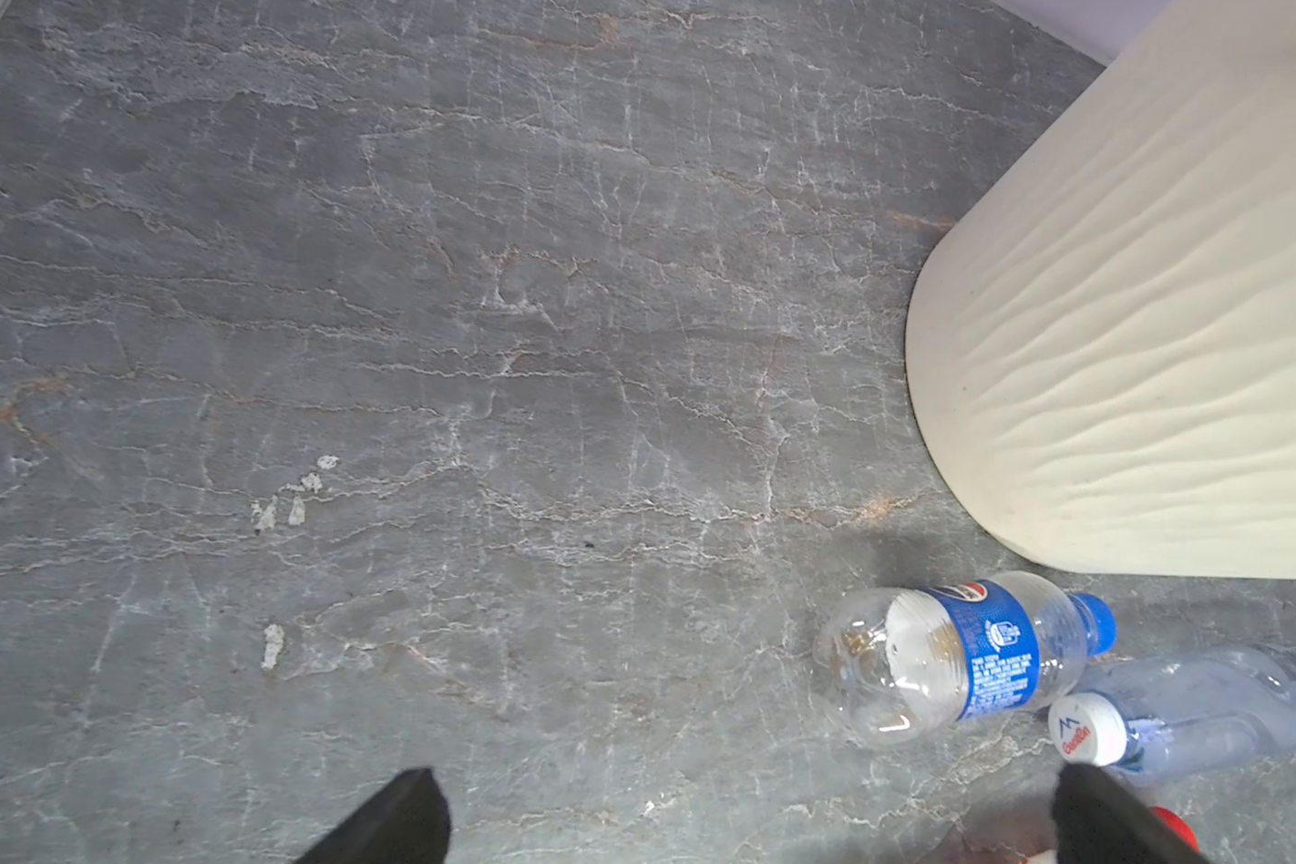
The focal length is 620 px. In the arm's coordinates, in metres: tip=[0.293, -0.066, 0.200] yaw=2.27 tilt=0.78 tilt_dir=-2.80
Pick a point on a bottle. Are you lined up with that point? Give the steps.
Bottle: at (929, 657)
Where the gripper would land if lowered straight down: (586, 696)
Gap right in the picture ≈ 0.130 m
Gap up in the picture ≈ 0.015 m
Picture right, in the arm's axes = (cos(yaw), sin(yaw)) = (cos(2.27), sin(2.27)) = (-0.644, 0.765)
Picture up, in the arm's axes = (-sin(yaw), cos(yaw)) = (-0.765, -0.644)
Move = gap right × picture right + gap up × picture up = 0.130 × (-0.644, 0.765) + 0.015 × (-0.765, -0.644) = (-0.095, 0.090) m
Target = tip + move = (0.293, -0.066) + (-0.095, 0.090) = (0.198, 0.024) m
Distance to move = √((-0.095)² + 0.090²) = 0.131 m
Lined up (within 0.02 m)? 0.131 ≥ 0.02, so no
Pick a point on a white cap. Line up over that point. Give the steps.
White cap: at (1086, 725)
Where the gripper would land if lowered straight down: (586, 696)
Gap right in the picture ≈ 0.237 m
Gap up in the picture ≈ -0.019 m
Picture right, in the arm's axes = (cos(yaw), sin(yaw)) = (cos(2.27), sin(2.27)) = (-0.644, 0.765)
Picture up, in the arm's axes = (-sin(yaw), cos(yaw)) = (-0.765, -0.644)
Move = gap right × picture right + gap up × picture up = 0.237 × (-0.644, 0.765) + (-0.019) × (-0.765, -0.644) = (-0.138, 0.194) m
Target = tip + move = (0.293, -0.066) + (-0.138, 0.194) = (0.155, 0.128) m
Distance to move = √((-0.138)² + 0.194²) = 0.238 m
Lined up already (within 0.02 m)? 0.238 ≥ 0.02, so no
